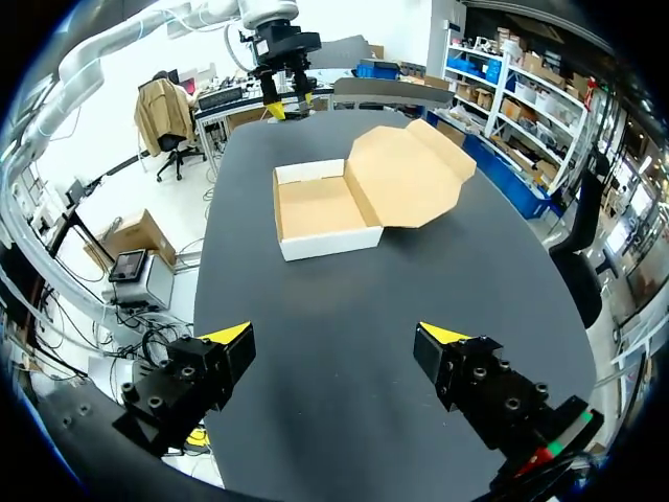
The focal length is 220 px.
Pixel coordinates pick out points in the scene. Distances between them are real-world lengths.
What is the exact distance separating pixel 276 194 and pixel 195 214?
147.9 centimetres

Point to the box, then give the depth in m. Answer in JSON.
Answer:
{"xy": [315, 210], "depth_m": 0.379}

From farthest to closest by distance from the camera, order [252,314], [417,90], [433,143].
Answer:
[417,90] → [433,143] → [252,314]

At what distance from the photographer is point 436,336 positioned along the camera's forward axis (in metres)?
0.09

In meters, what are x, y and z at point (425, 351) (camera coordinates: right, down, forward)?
(0.045, 0.051, 0.097)

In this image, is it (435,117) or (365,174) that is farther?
(435,117)

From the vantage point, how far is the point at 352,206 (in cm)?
38.7

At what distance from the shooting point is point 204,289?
0.907 ft

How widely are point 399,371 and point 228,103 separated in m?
1.60

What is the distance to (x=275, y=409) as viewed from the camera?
0.19 metres

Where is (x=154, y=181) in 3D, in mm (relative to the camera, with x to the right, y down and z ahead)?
(-2164, -830, 1833)

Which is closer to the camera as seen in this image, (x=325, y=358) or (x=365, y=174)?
(x=325, y=358)

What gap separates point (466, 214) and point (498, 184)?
7.013 feet

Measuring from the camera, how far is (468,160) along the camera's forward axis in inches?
10.58

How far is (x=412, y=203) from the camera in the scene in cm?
29.7

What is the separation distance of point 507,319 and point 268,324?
34.9 centimetres

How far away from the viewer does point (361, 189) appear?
0.37 meters

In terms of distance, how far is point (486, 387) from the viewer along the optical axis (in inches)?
1.92
